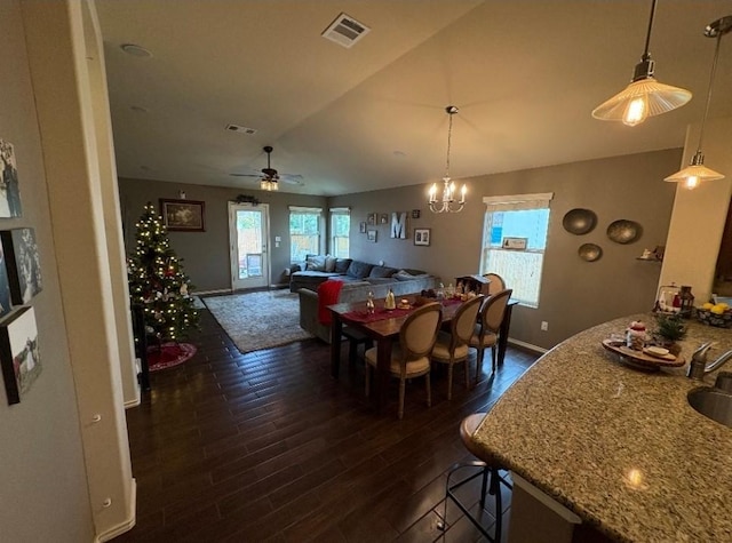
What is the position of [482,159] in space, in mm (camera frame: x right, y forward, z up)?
(1624, 4062, 1568)

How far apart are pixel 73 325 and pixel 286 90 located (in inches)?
108

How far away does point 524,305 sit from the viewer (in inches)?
165

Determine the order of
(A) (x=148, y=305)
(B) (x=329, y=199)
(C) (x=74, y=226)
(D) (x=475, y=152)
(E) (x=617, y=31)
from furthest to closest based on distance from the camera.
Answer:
(B) (x=329, y=199) > (D) (x=475, y=152) > (A) (x=148, y=305) > (E) (x=617, y=31) > (C) (x=74, y=226)

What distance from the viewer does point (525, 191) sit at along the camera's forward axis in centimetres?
404

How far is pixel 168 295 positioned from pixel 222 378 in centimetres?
123

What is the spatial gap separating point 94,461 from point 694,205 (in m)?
4.60

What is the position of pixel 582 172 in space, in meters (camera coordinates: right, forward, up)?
(2.63, 3.52, 1.21)

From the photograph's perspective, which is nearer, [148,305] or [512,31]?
[512,31]

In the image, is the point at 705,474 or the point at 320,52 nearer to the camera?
the point at 705,474

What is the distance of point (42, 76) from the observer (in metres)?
1.14

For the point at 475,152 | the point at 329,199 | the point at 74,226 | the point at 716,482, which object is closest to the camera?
the point at 716,482

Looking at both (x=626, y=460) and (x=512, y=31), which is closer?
(x=626, y=460)

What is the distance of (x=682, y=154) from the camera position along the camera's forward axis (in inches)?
112

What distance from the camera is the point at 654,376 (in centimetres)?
141

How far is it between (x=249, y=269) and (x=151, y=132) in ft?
12.7

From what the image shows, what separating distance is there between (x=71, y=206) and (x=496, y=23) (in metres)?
2.65

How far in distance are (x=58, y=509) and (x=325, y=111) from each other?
153 inches

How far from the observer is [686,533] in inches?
25.4

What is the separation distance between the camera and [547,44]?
2.04 meters

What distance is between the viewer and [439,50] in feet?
7.52

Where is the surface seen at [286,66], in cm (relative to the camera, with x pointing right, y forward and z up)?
(-70, 255, 180)

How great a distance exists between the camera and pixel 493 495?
1824 mm
